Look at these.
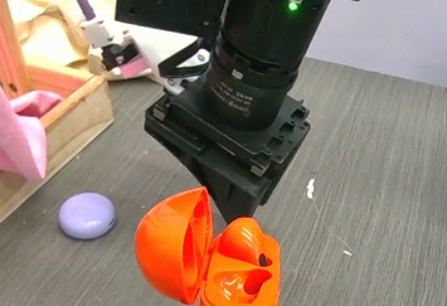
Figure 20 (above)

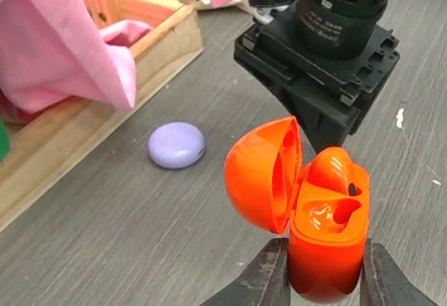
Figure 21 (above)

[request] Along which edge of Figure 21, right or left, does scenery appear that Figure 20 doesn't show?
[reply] left
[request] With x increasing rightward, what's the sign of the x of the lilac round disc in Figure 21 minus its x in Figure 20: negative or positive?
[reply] positive
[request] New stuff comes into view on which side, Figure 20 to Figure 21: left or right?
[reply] left
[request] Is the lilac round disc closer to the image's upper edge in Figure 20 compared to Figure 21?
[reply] no
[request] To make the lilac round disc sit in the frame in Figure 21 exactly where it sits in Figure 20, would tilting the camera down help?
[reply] no
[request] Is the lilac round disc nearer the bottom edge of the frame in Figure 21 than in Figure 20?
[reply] no
